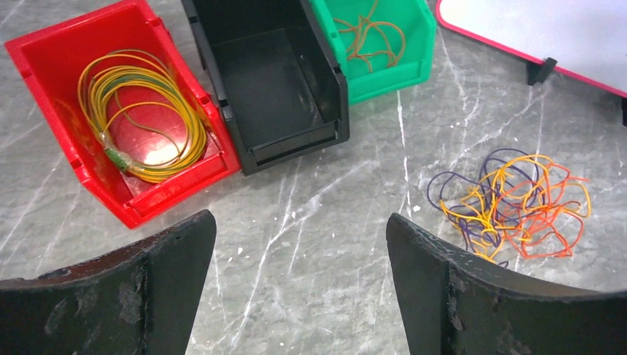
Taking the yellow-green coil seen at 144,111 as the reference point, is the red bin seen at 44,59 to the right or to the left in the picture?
Left
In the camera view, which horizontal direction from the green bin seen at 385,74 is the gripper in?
Left
